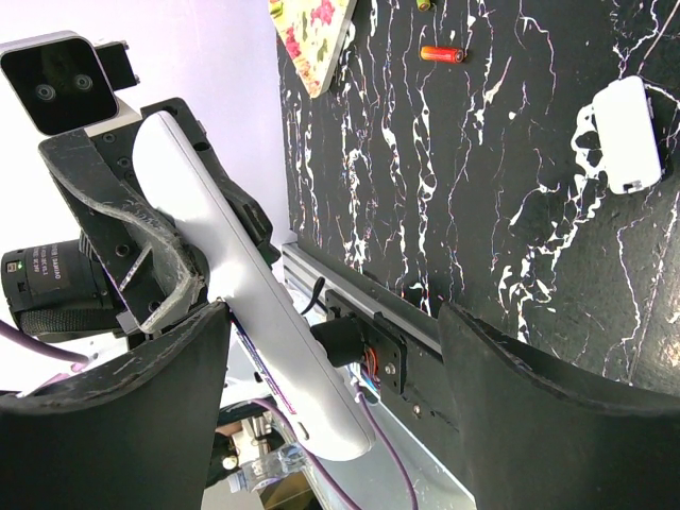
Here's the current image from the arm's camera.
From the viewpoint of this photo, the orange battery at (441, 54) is 33 centimeters away.
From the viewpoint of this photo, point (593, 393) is 7 centimeters away.
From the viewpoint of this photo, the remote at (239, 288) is 14 centimeters away.
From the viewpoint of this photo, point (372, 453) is 62 centimeters away.
